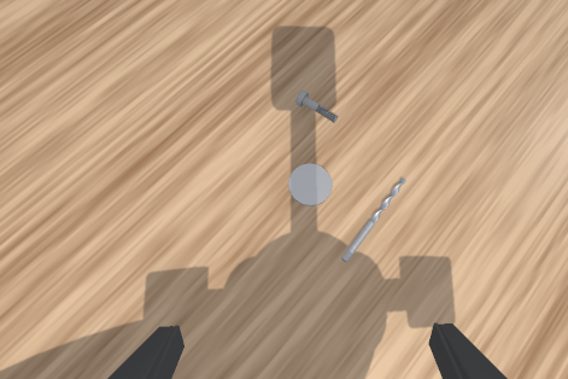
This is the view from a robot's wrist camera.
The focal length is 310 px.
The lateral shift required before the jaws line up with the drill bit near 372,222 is 4 cm to the right.
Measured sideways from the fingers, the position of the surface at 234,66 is 4 cm to the left.
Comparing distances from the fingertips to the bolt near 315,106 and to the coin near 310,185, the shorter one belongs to the coin.
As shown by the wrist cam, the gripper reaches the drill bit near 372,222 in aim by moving up.
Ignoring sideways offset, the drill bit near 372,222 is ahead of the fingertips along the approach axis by 6 cm.
